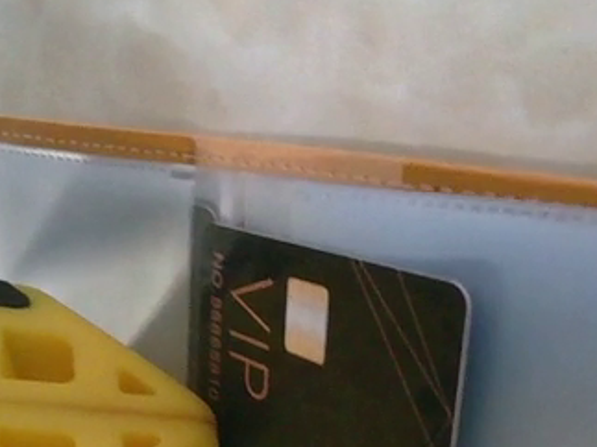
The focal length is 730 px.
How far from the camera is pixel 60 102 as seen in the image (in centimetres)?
15.6

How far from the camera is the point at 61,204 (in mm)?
152

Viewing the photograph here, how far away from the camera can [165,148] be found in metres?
0.133

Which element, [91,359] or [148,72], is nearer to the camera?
[91,359]

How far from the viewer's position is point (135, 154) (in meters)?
0.138

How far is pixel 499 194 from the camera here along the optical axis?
91 mm

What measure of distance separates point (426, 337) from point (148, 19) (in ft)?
0.261

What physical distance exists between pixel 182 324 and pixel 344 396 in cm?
3.7

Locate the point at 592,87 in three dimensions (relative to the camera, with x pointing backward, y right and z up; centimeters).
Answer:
(-8.5, 3.5, 1.6)

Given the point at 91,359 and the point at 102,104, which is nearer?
the point at 91,359

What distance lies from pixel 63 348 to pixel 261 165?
1.67 inches

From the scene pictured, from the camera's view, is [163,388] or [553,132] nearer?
[553,132]

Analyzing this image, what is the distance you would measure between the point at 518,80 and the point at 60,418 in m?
0.077

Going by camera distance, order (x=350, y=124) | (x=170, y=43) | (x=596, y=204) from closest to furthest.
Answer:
(x=596, y=204)
(x=350, y=124)
(x=170, y=43)

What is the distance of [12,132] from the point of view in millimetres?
166

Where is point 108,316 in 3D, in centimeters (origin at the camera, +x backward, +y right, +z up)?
(-14.3, -3.6, -1.8)

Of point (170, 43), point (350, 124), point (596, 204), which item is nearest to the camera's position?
point (596, 204)

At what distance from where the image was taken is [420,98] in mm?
101

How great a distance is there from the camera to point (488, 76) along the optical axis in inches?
3.70

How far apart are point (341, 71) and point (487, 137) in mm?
26

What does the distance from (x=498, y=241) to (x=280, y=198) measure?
36 millimetres

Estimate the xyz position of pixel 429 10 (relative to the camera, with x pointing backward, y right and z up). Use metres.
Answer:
(-0.100, 0.018, 0.028)

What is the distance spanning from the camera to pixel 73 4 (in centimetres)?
15.2
